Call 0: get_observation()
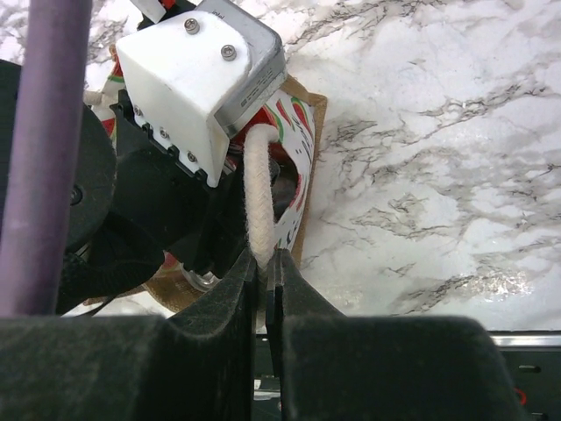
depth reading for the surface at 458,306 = 31.8 cm
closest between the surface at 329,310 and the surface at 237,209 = the surface at 329,310
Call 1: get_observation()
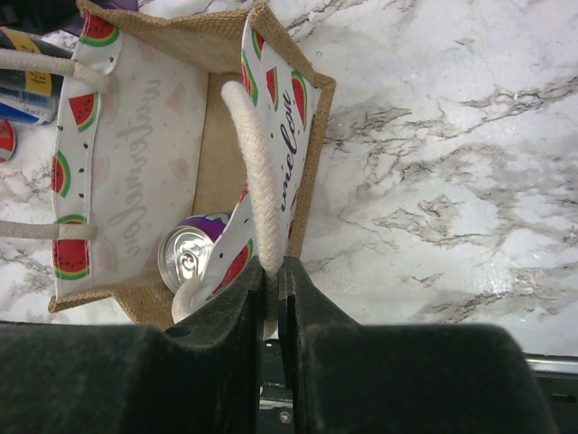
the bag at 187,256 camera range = 25.5 cm
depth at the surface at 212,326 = 7.7 cm
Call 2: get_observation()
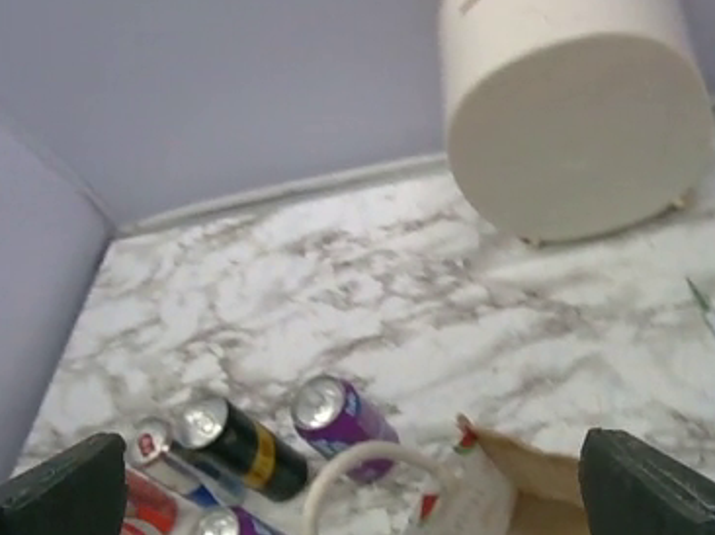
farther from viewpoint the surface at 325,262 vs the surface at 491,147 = the surface at 325,262
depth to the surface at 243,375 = 89.8 cm
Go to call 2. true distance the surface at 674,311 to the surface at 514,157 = 20.4 cm
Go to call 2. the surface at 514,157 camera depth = 69.2 cm
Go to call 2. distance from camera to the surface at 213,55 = 92.4 cm
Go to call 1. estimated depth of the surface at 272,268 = 12.8 cm
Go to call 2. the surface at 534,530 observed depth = 62.4 cm
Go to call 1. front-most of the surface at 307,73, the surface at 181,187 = the surface at 307,73
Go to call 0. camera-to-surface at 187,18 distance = 13.1 cm
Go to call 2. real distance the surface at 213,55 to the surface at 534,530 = 63.5 cm
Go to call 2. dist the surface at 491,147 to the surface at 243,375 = 40.4 cm
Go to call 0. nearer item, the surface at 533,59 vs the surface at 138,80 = the surface at 138,80
